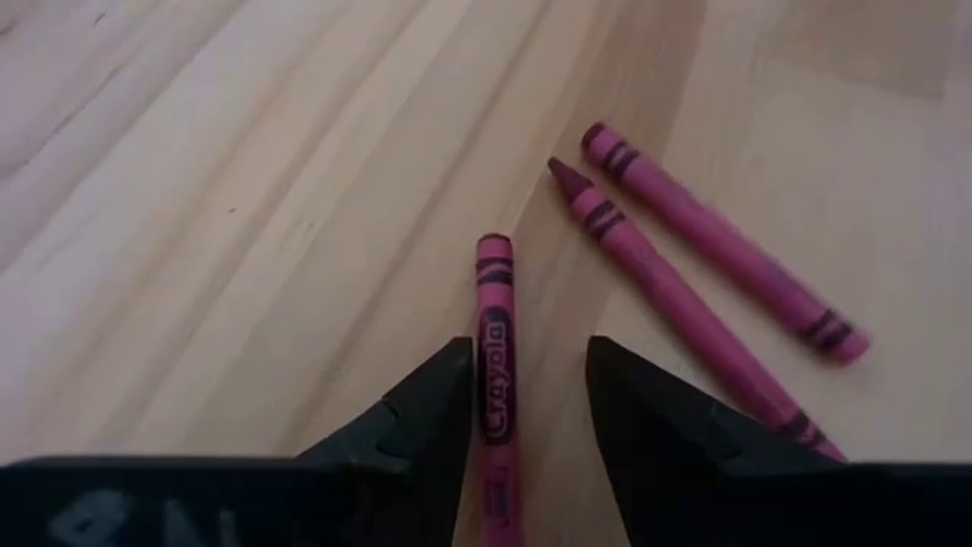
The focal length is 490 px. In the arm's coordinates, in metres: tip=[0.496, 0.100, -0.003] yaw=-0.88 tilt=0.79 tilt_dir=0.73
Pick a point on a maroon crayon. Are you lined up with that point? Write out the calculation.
Maroon crayon: at (494, 249)
Where the gripper would land if lowered vertically: (534, 363)
Error right in the image ~ -0.008 m
Error up in the image ~ 0.021 m
Image right, in the arm's axes = (cos(yaw), sin(yaw)) = (cos(-0.88), sin(-0.88)) = (0.637, -0.771)
Image up, in the arm's axes = (-sin(yaw), cos(yaw)) = (0.771, 0.637)
Move = error right * image right + error up * image up = -0.008 * (0.637, -0.771) + 0.021 * (0.771, 0.637) = (0.011, 0.020) m
Goal = tip + move = (0.496, 0.100) + (0.011, 0.020) = (0.507, 0.120) m
Length of the move = sqrt(0.011**2 + 0.020**2) = 0.023 m
Lined up (within 0.02 m)? 0.023 >= 0.02, so no
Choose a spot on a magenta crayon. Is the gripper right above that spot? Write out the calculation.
Magenta crayon: at (808, 318)
Where the gripper would land if lowered vertically: (534, 363)
Error right in the image ~ 0.054 m
Error up in the image ~ 0.004 m
Image right, in the arm's axes = (cos(yaw), sin(yaw)) = (cos(-0.88), sin(-0.88)) = (0.637, -0.771)
Image up, in the arm's axes = (-sin(yaw), cos(yaw)) = (0.771, 0.637)
Move = error right * image right + error up * image up = 0.054 * (0.637, -0.771) + 0.004 * (0.771, 0.637) = (0.037, -0.039) m
Goal = tip + move = (0.496, 0.100) + (0.037, -0.039) = (0.533, 0.061) m
Length of the move = sqrt(0.037**2 + (-0.039)**2) = 0.054 m
Lined up (within 0.02 m)? 0.054 >= 0.02, so no
